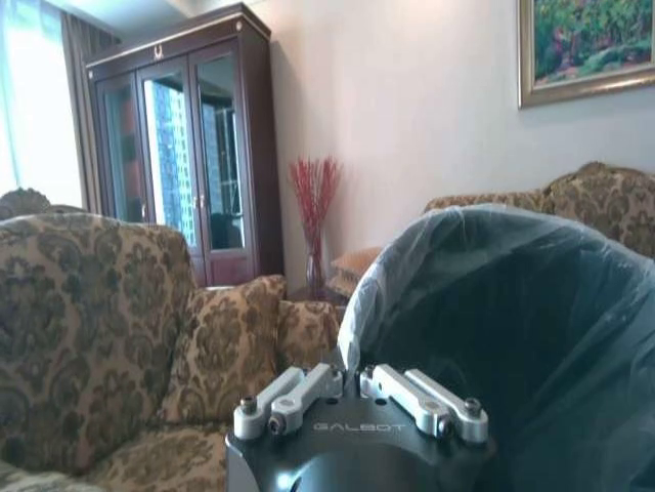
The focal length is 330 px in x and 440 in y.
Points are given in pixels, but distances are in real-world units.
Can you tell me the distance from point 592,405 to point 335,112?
2.586m

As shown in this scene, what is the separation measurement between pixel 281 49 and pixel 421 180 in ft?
4.601

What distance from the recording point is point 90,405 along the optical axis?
976 millimetres

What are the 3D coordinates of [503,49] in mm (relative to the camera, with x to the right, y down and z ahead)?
(1174, -1007, 2240)

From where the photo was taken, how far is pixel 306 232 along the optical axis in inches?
100.43

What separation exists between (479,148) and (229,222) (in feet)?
6.192

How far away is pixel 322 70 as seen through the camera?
2.650 m

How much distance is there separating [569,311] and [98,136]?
3.580m

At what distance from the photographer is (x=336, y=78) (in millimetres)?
2622

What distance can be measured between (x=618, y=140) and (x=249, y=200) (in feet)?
8.078

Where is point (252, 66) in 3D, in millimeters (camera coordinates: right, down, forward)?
(-589, -1026, 2502)

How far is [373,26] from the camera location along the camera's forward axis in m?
2.500

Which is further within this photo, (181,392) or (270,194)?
(270,194)

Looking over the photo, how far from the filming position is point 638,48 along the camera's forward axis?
2.005 m

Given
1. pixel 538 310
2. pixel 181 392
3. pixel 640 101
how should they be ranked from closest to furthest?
pixel 538 310, pixel 181 392, pixel 640 101

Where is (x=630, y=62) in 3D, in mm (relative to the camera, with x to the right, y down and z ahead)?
(1844, -850, 2022)

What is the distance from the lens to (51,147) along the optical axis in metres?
2.697

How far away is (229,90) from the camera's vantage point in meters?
2.468

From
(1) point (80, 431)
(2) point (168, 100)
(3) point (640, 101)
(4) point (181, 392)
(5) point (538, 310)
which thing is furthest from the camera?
(2) point (168, 100)

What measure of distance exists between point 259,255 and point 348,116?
106.7 centimetres

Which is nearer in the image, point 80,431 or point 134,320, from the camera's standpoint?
point 80,431

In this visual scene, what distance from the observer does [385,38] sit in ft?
8.135

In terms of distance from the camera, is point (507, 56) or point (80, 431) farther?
point (507, 56)
